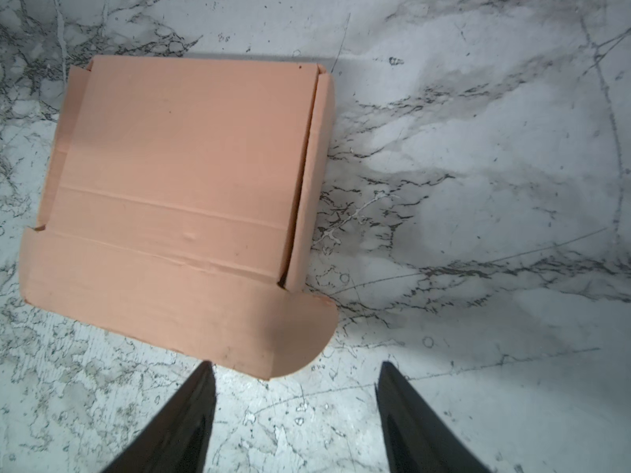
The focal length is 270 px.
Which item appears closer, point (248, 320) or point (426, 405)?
point (426, 405)

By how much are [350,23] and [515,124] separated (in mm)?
114

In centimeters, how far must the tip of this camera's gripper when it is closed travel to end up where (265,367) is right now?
2.9

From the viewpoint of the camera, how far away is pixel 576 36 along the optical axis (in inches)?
5.84

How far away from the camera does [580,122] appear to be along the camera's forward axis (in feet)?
0.48

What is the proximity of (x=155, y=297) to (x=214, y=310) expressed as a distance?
32 mm

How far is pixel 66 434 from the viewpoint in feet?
0.60

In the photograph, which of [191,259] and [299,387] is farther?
[299,387]

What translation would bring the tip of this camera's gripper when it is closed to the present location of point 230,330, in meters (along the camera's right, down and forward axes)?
(-0.032, -0.006, 0.026)

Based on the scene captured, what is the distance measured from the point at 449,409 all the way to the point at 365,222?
0.332 feet

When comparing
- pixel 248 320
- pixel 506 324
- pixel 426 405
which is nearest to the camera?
pixel 426 405

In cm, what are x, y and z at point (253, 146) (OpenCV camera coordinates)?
(-3.1, -4.2, 12.7)

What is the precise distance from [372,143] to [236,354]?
13.2 cm

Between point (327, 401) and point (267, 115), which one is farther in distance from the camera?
point (327, 401)

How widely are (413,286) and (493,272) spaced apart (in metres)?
0.04

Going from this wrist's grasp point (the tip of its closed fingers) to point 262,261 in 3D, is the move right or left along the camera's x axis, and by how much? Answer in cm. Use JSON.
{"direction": "left", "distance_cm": 1.8}

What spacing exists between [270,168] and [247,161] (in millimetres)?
13

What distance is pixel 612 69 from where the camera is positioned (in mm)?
145

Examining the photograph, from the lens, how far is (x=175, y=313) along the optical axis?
126 mm

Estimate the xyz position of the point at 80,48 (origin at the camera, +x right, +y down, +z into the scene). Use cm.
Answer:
(-20.0, -15.0, 20.7)

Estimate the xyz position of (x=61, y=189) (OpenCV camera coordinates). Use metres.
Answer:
(-0.146, -0.025, 0.141)

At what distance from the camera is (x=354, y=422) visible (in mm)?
153

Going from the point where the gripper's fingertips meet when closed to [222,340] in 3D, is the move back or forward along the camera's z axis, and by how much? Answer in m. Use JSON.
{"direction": "forward", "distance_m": 0.026}

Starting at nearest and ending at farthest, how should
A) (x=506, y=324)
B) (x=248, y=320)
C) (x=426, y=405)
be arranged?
1. (x=426, y=405)
2. (x=248, y=320)
3. (x=506, y=324)

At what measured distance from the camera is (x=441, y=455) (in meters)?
0.06

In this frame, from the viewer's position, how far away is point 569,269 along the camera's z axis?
0.466 feet

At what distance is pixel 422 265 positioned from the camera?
15.3cm
